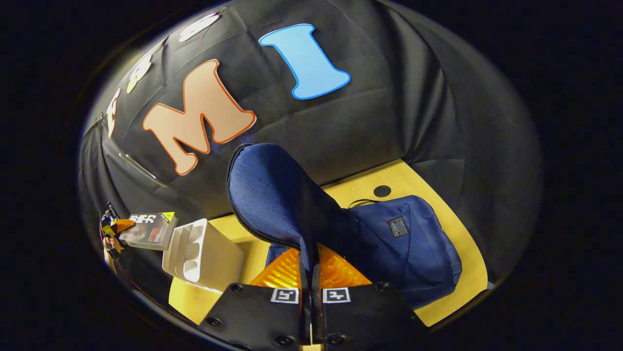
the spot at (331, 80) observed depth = 321 millimeters.
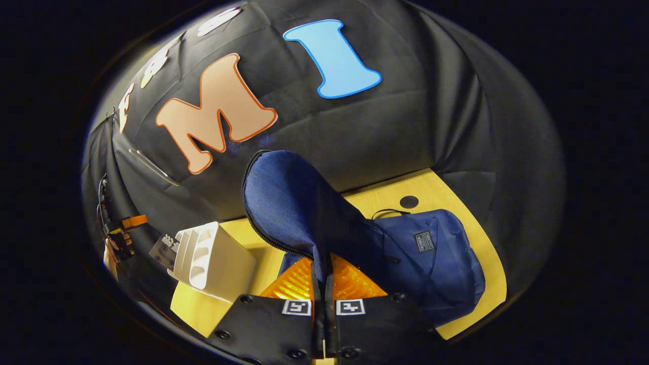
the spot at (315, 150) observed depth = 423 millimeters.
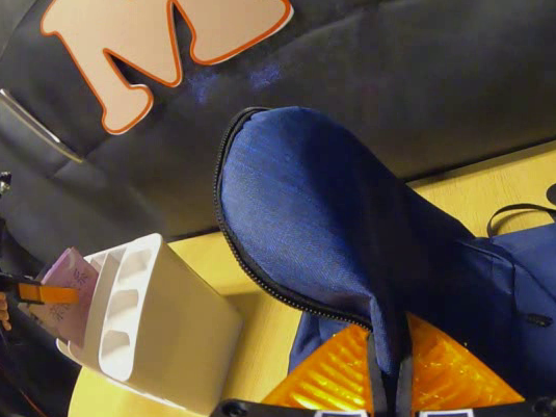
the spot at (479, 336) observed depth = 220 millimeters.
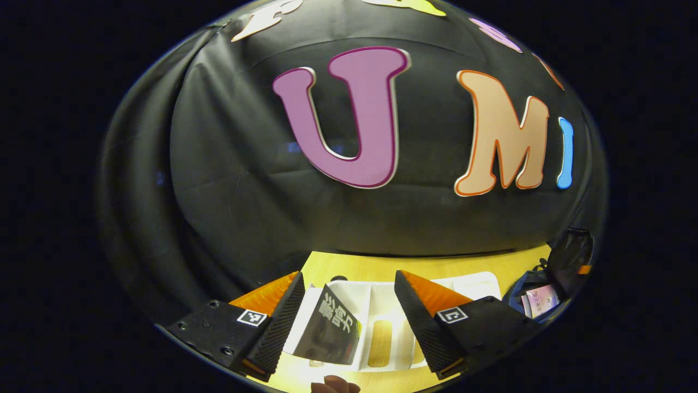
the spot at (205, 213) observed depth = 393 millimeters.
